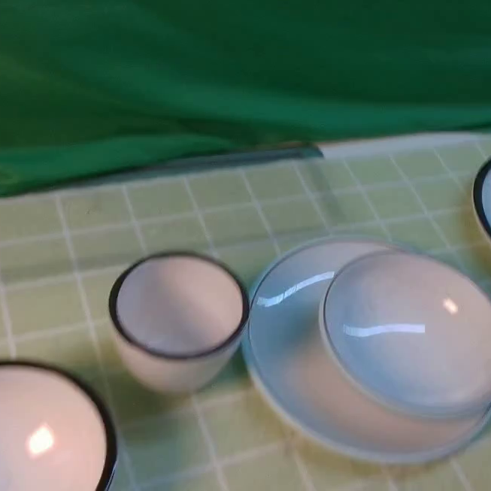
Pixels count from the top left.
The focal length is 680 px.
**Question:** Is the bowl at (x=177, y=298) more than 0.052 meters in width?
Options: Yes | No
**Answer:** Yes

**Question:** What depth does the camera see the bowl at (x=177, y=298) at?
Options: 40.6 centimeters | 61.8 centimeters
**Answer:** 40.6 centimeters

